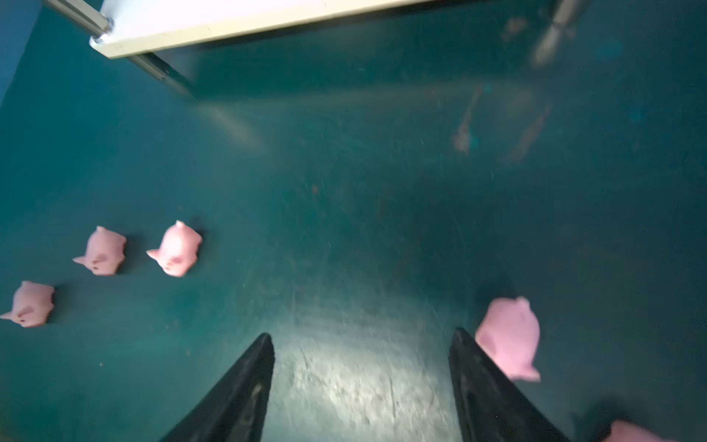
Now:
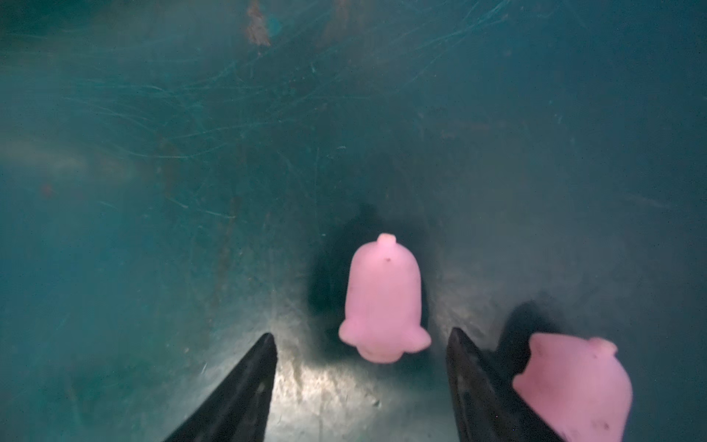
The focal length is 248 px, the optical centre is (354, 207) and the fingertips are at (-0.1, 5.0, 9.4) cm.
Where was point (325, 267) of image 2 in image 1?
[464, 301]
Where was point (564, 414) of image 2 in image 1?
out of view
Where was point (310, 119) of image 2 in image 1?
[481, 205]
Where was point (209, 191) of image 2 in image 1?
[403, 225]
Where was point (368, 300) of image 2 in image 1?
[502, 334]
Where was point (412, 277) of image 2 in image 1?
[535, 333]
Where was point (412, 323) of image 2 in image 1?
[528, 362]
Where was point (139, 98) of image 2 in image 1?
[379, 158]
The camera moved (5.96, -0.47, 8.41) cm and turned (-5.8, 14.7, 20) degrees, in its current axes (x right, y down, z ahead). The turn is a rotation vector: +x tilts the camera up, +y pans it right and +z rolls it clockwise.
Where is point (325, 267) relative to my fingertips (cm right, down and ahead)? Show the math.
Match in image 1: (464, 301)
Lens distortion: small
With the camera's turn undone = (464, 301) rotated by (5.8, -14.7, -20) degrees = (412, 239)
Shift in x = 412 - 325 = 87 px
Pixels from centre = 412 - 354 = 58 px
Depth = (focal length * move right - pixels from centre * move ahead) / shift = (248 * 5.96 - 58 * 8.41) / 87 = (1478.08 - 487.78) / 87 = 990.3 / 87 = 11.4 cm
Right of the camera: about -1.3 cm
Down from the camera: about 2.6 cm
Offset = (right, down, depth) - fingertips = (-1.3, 2.6, 11.4) - (-0.1, 5.0, 9.4) = (-1.2, -2.4, 2.0) cm
Would closing now pinch that exact spot? no
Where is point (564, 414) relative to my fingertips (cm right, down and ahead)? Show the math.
Match in image 1: out of view, so can't triangulate
Estimated depth: about 8.8 cm
Right of the camera: about 7.4 cm
Down from the camera: about 6.9 cm
Offset = (right, down, depth) - fingertips = (7.4, 6.9, 8.8) - (-0.1, 5.0, 9.4) = (7.5, 1.9, -0.6) cm
Would closing now pinch that exact spot? no
